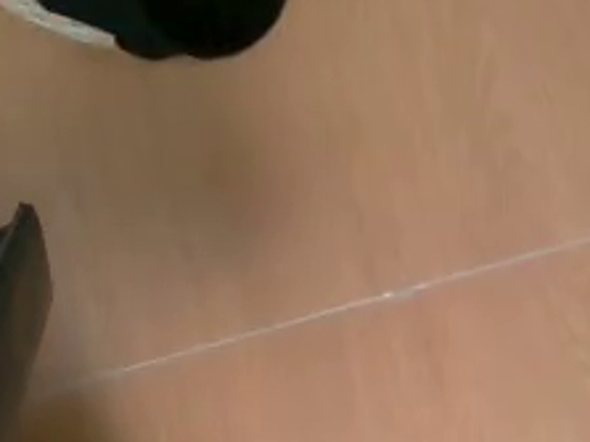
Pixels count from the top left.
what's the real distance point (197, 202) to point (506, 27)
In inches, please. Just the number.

12.0

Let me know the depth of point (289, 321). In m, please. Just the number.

0.720

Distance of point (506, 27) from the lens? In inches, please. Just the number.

29.6

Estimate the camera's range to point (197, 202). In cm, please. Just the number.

74.3

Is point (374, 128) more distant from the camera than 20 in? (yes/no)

yes

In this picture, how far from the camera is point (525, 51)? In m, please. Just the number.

0.748

